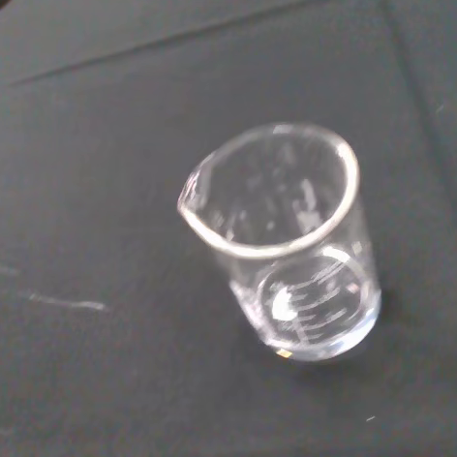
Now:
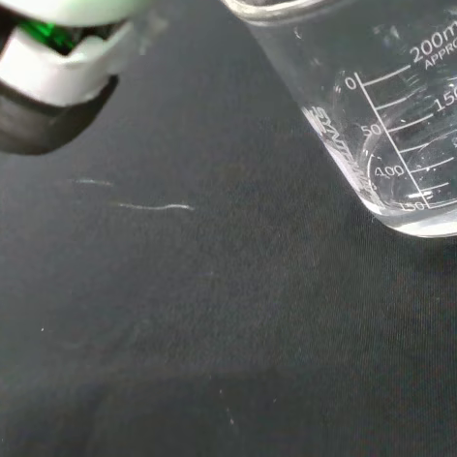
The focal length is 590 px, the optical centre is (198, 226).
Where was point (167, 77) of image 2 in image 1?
[61, 170]
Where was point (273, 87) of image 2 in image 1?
[168, 205]
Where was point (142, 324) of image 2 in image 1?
[73, 415]
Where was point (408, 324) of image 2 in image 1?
[290, 423]
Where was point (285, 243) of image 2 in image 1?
[194, 350]
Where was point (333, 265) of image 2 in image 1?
[234, 373]
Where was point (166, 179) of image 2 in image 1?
[76, 276]
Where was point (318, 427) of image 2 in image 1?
out of view
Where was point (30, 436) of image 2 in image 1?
out of view
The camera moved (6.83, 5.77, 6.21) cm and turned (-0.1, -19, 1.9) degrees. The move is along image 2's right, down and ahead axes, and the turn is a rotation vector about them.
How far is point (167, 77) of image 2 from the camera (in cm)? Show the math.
Same point in image 1: (61, 170)
Lens distortion: small
Corrected for the turn = (61, 170) rotated by (0.1, 19, -1.9) degrees = (257, 171)
Parallax in y = 171 - 77 = 94 px
Pixels from centre = 171 - 226 = -55 px
Depth = (focal length * move down - pixels from centre * move ahead) / parallax = (590 * 5.77 - (-55) * 6.21) / 94 = (3404.3 - (-341.55)) / 94 = 3745.85 / 94 = 39.8 cm
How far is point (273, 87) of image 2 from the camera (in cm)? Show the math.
Same point in image 1: (168, 205)
Lens distortion: small
Corrected for the turn = (168, 205) rotated by (0.1, 19, -1.9) degrees = (367, 201)
Parallax in y = 201 - 87 = 114 px
Pixels from centre = 201 - 226 = -25 px
Depth = (focal length * move down - pixels from centre * move ahead) / parallax = (590 * 5.77 - (-25) * 6.21) / 114 = (3404.3 - (-155.25)) / 114 = 3559.55 / 114 = 31.2 cm
